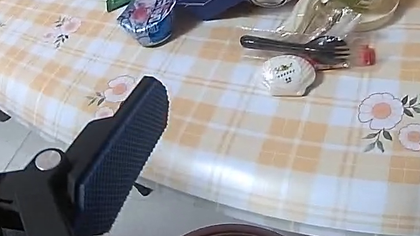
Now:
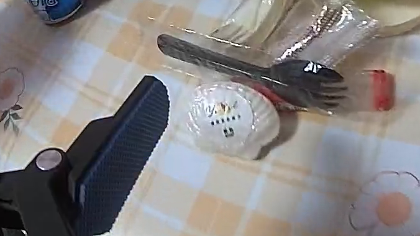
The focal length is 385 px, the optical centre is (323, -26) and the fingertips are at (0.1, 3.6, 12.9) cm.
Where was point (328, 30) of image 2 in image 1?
[336, 24]
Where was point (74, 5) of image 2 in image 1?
[168, 33]
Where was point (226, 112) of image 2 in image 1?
[285, 69]
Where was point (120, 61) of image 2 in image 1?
[209, 61]
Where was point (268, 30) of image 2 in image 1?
[303, 29]
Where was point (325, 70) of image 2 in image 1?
[337, 41]
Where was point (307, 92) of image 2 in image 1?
[330, 54]
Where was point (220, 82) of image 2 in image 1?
[281, 55]
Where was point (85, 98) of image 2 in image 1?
[189, 83]
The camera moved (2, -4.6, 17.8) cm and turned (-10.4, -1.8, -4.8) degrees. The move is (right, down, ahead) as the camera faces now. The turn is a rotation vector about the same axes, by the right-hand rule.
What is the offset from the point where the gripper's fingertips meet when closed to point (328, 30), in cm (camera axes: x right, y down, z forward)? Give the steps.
Same point in image 1: (336, 24)
Lens distortion: small
Without the rotation = (336, 24) rotated by (10.4, 1.8, 4.8) degrees = (347, -45)
Disparity in y = -45 - 30 = -75 px
Pixels from centre = -45 - (-26) = -19 px
Depth = (focal length × move down - pixels from centre × move ahead) / disparity = (385 × (-4.6) - (-19) × 17.8) / (-75) = (-1771 - (-338.2)) / (-75) = -1432.8 / (-75) = 19.1 cm
Right of the camera = (x - centre x) × depth / focal length = (328 - 323) × 19.1 / 385 = 0.2 cm
Down from the camera = (y - centre y) × depth / focal length = (30 - (-26)) × 19.1 / 385 = 2.8 cm
Offset = (right, down, depth) - fingertips = (0.2, 2.8, 19.1) - (0.1, 3.6, 12.9) = (0.1, -0.8, 6.2) cm
Between the fingers? no
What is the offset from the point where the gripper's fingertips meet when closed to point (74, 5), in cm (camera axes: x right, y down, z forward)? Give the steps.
Same point in image 1: (168, 33)
Lens distortion: too large to triangulate
Depth by eye ≈ 24.2 cm
Right of the camera ≈ -18.5 cm
Down from the camera ≈ 2.3 cm
Offset = (right, down, depth) - fingertips = (-18.5, 2.3, 24.2) - (0.1, 3.6, 12.9) = (-18.6, -1.3, 11.3) cm
Between the fingers? no
